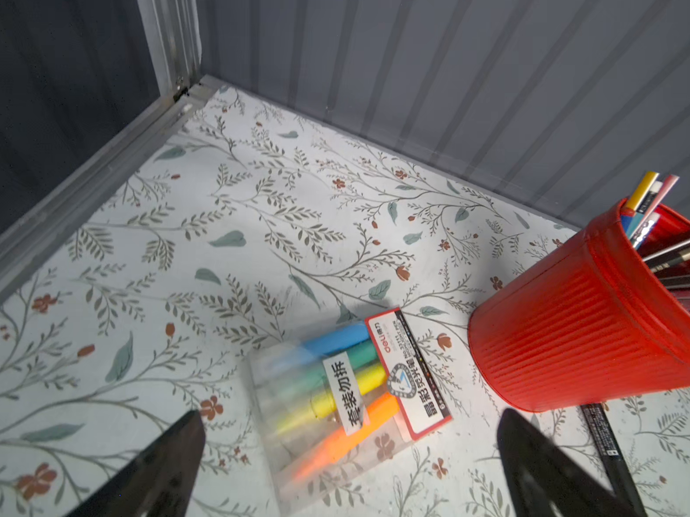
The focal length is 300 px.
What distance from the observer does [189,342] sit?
0.226 m

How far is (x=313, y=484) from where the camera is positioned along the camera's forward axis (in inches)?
7.86

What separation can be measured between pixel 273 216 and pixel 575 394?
0.969 feet

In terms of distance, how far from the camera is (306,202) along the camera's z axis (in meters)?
0.328

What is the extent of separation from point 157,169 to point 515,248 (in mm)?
421

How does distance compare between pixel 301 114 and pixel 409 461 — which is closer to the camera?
pixel 409 461

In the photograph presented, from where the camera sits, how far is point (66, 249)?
0.783ft

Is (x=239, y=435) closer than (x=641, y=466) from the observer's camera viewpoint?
Yes

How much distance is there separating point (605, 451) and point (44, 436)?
419mm

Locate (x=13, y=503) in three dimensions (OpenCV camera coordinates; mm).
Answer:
(-179, 124, 164)

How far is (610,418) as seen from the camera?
0.284 metres

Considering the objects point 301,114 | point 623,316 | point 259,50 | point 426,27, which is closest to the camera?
point 623,316

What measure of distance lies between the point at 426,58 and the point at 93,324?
0.418m

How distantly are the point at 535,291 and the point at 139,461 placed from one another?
0.818 ft

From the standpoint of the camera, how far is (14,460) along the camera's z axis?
172 mm

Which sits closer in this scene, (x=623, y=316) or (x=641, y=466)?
(x=623, y=316)

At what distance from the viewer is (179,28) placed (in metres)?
0.383

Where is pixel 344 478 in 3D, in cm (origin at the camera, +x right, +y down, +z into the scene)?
(0.0, 14.3, 20.6)

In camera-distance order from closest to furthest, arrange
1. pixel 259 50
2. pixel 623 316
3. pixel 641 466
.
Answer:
pixel 623 316
pixel 641 466
pixel 259 50

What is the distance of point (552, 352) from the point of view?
21.3 cm

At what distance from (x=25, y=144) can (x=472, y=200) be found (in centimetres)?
48.4

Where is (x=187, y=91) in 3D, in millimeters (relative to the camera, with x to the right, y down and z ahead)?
(-215, -213, 410)

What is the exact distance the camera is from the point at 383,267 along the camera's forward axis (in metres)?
0.309
